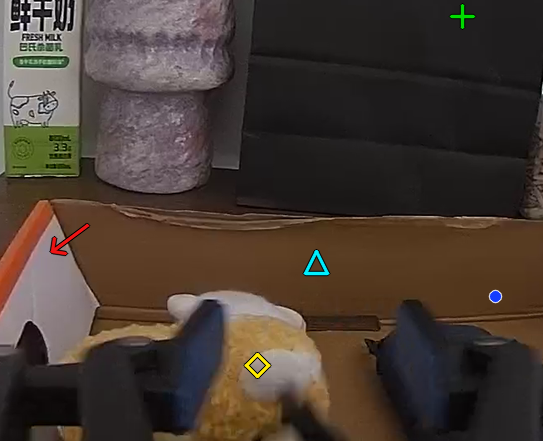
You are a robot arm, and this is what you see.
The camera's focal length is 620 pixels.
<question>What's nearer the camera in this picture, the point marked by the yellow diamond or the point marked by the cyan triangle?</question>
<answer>point marked by the yellow diamond</answer>
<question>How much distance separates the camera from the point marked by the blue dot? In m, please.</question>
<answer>0.371</answer>
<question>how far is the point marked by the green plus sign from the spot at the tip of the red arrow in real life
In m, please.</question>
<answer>0.369</answer>
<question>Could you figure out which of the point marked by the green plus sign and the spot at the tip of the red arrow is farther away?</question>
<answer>point marked by the green plus sign</answer>
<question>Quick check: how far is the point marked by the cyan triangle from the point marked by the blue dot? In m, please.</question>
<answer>0.120</answer>
